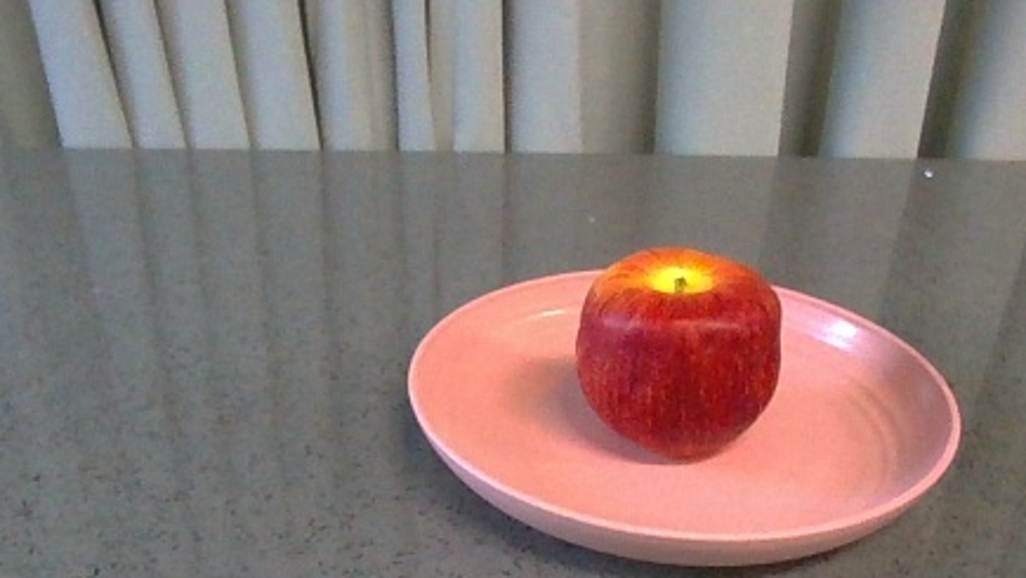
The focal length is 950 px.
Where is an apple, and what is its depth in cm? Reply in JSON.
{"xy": [680, 324], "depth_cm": 30.2}
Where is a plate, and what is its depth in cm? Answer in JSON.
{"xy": [857, 435], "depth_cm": 34.8}
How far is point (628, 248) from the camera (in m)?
0.545
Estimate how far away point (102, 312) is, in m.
0.451
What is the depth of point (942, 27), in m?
0.690
